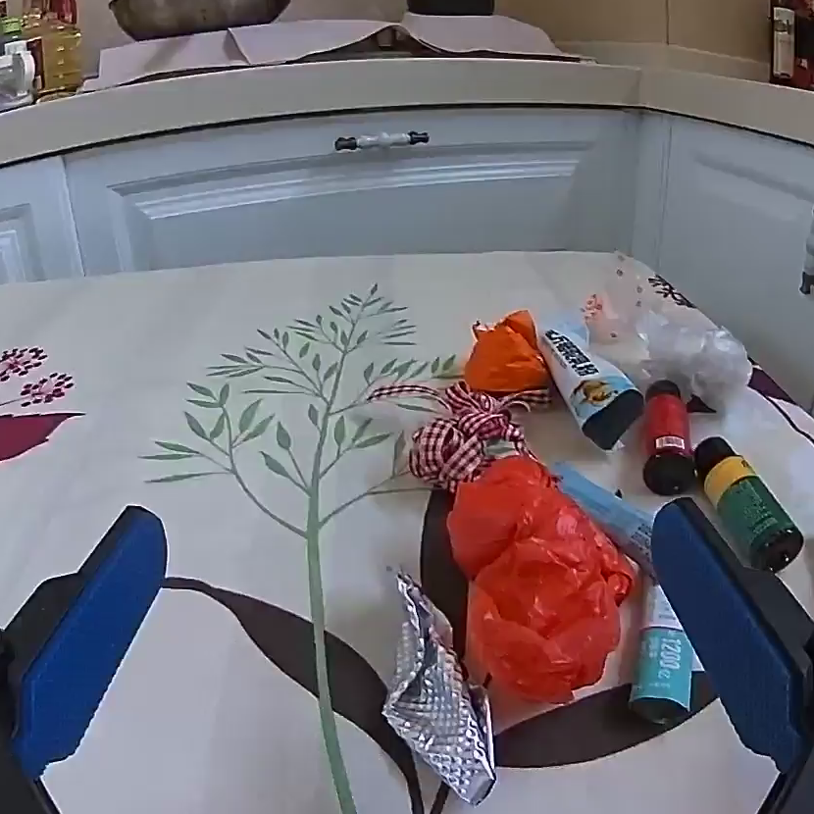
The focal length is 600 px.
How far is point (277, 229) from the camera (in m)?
0.73
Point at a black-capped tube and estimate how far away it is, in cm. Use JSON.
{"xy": [585, 383], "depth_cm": 26.9}
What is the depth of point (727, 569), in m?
0.08
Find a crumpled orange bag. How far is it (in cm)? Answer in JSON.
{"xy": [536, 599], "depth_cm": 14.9}
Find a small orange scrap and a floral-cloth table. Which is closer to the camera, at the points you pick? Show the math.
Small orange scrap: at (502, 354), depth ~ 29.8 cm
Floral-cloth table: at (26, 334), depth ~ 41.5 cm
Depths: 29.8 < 41.5
Closer to the camera: small orange scrap
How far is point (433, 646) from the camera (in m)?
0.16
